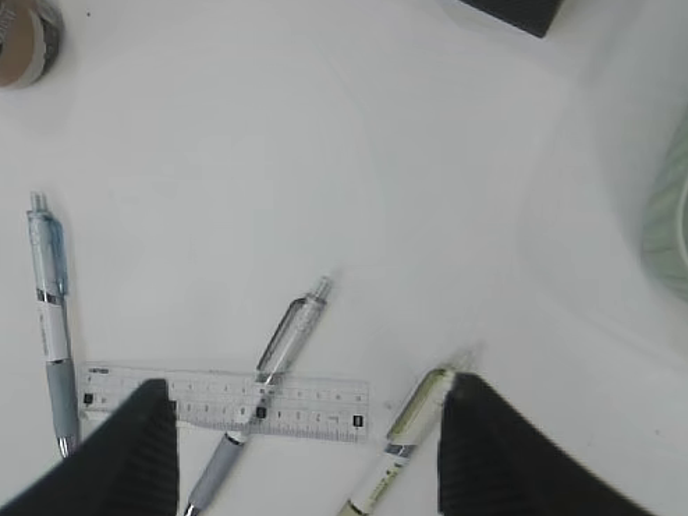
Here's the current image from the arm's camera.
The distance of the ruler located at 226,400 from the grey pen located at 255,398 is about 1.6 centimeters.
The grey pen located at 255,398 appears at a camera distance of 34.6 centimeters.
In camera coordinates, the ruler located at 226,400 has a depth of 34.9 centimeters.
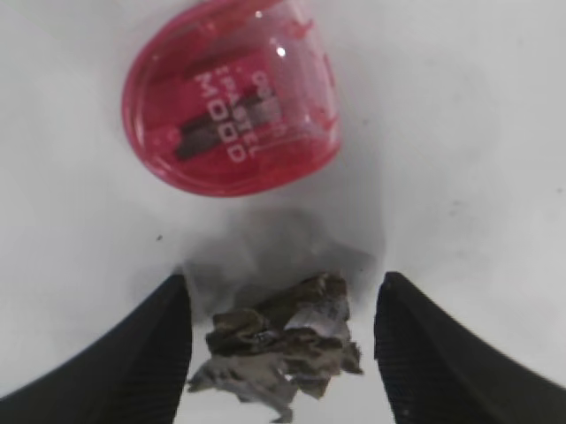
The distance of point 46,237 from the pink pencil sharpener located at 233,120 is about 6.0 centimeters.
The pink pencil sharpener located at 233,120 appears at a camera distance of 8.3 centimeters.
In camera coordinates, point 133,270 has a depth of 11.5 centimeters.
